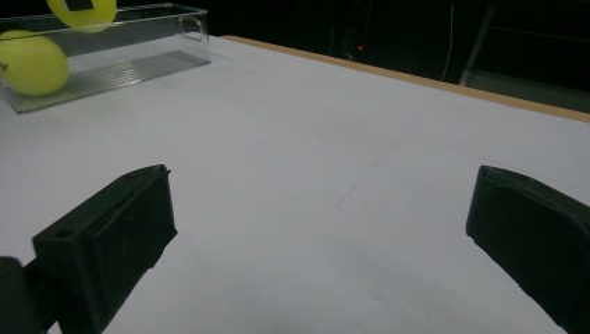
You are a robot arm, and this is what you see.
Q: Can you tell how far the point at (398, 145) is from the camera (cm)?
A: 28.3 cm.
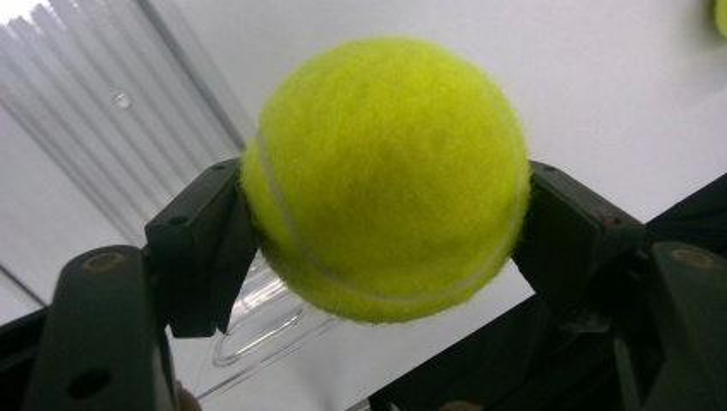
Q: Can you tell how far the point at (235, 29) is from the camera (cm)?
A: 19.1 cm.
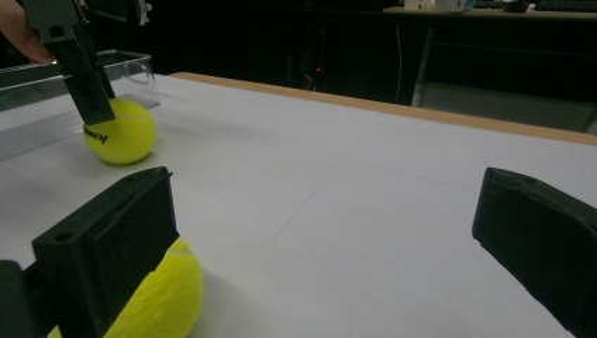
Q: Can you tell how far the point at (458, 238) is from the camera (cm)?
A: 23.1 cm.
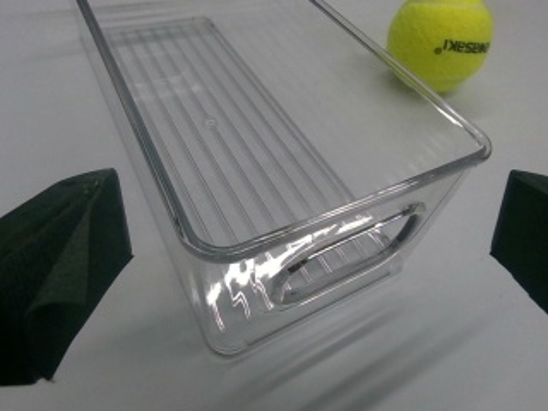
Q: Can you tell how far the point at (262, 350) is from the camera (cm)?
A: 23.2 cm.
